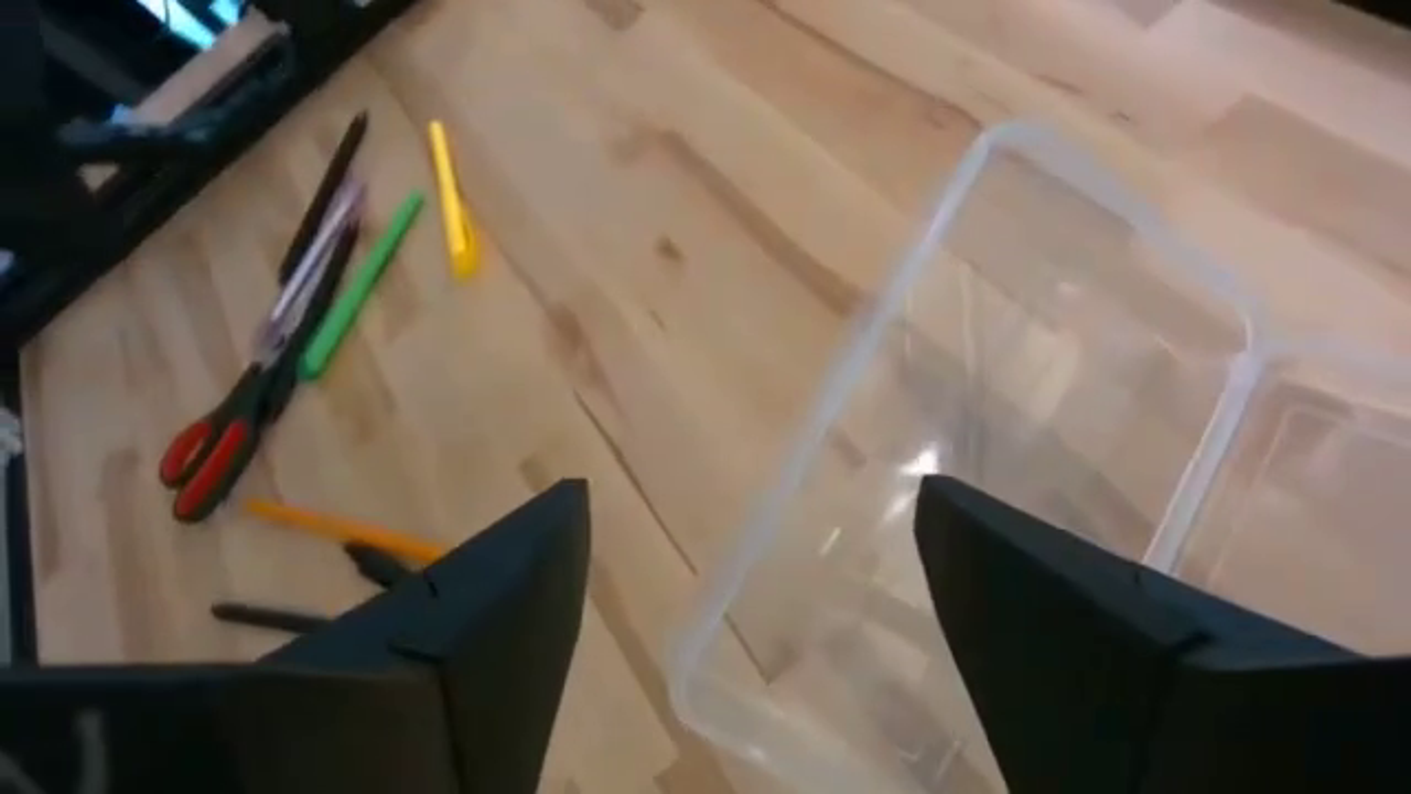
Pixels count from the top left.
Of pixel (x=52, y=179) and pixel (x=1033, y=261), pixel (x=52, y=179) is higher.
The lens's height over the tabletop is 29 centimeters.
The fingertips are 19 centimeters off the tabletop.
